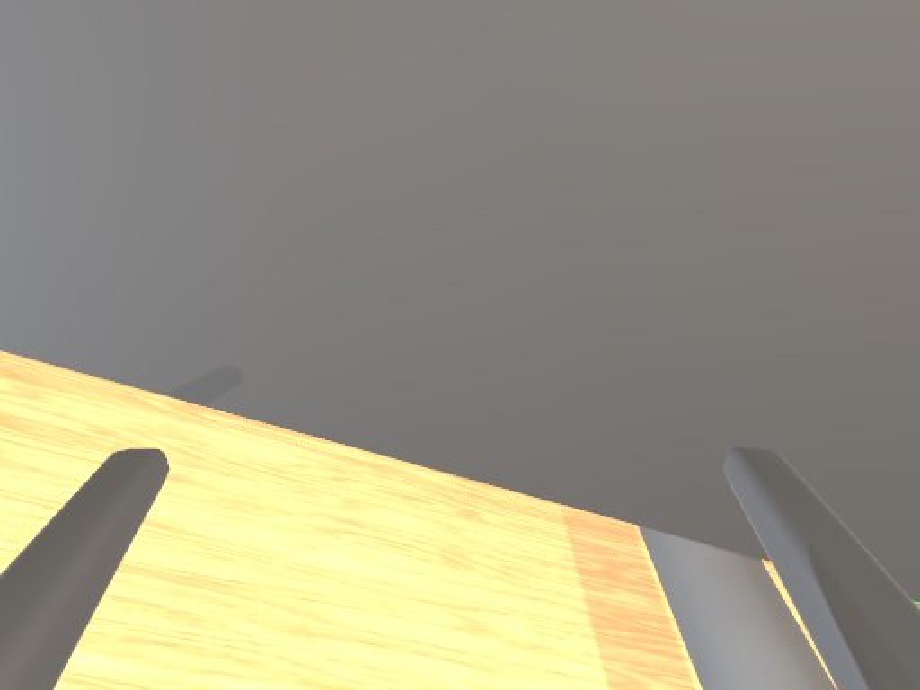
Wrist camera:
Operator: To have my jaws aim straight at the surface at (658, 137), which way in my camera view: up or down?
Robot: up
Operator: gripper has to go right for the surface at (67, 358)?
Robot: No
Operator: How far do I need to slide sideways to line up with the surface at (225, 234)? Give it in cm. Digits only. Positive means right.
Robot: -7
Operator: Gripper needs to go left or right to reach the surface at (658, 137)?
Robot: right
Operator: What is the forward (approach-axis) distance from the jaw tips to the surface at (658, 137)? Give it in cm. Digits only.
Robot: 12
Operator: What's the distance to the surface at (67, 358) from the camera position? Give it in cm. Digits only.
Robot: 21
